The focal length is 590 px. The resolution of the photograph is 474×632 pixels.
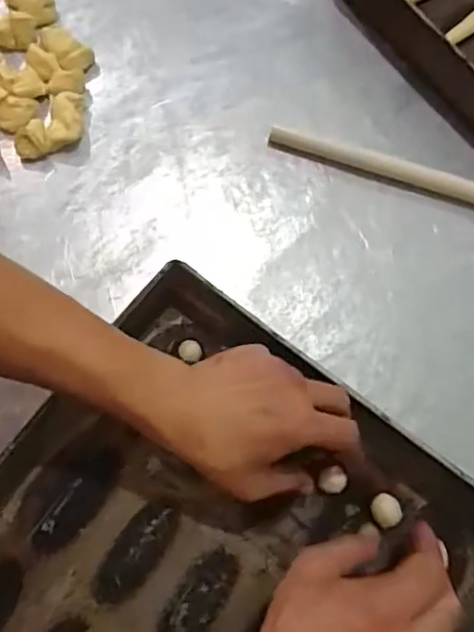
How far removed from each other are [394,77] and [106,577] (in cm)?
53.7

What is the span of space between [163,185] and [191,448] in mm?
264

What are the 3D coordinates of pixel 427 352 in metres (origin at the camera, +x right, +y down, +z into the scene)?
(0.172, 0.032, 0.544)

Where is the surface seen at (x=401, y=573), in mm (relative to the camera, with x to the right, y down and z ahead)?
(106, 165, 398)

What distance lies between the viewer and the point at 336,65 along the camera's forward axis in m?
0.59

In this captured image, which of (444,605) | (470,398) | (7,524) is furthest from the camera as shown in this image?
(470,398)

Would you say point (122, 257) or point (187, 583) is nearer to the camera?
point (187, 583)

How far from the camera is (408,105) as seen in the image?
597 mm

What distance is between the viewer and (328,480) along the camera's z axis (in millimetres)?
491

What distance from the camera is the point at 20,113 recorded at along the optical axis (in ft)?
1.83

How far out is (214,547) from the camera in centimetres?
48.5

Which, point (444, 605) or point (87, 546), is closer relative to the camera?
point (444, 605)

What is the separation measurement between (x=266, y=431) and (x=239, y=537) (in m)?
0.13

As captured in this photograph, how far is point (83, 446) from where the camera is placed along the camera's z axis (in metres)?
0.49

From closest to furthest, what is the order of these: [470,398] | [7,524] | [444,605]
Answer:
[444,605], [7,524], [470,398]

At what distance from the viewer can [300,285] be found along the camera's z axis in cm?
54.7

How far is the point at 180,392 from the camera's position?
400 mm

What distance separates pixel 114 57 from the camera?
1.943 feet

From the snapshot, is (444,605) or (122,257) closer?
(444,605)

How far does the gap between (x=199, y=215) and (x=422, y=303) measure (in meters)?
0.22

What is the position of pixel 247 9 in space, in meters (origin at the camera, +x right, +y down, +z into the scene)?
(0.011, -0.331, 0.621)

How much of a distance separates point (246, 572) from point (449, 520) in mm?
170

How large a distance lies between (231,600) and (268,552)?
45 mm
